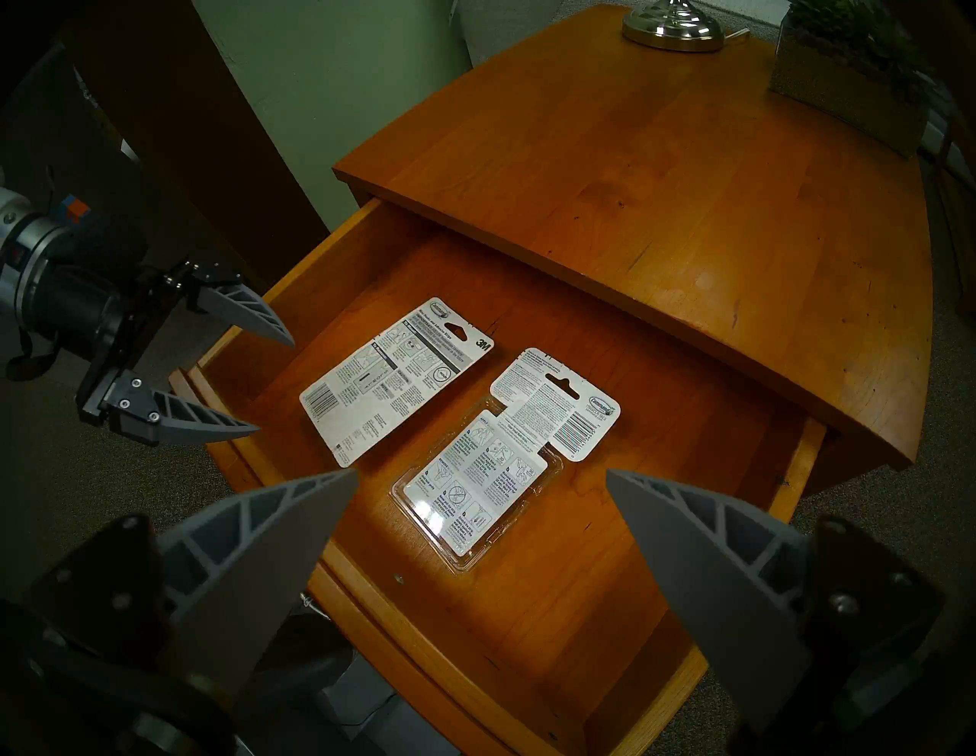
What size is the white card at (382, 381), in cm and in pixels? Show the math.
True span ≈ 17.1 cm
Endpoints: (319, 433), (463, 318)
Span in pixels = √((463 − 319)² + (433 − 318)²) = 184 px
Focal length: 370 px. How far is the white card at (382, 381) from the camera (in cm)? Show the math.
Distance = focal length × true span ÷ span in pixels = 370 × 17.1 ÷ 184 = 34.4 cm
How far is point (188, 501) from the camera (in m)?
0.905
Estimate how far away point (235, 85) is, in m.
0.499
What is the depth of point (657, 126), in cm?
32.6
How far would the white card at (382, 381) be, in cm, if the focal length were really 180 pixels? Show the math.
Distance = focal length × true span ÷ span in pixels = 180 × 17.1 ÷ 184 = 16.7 cm
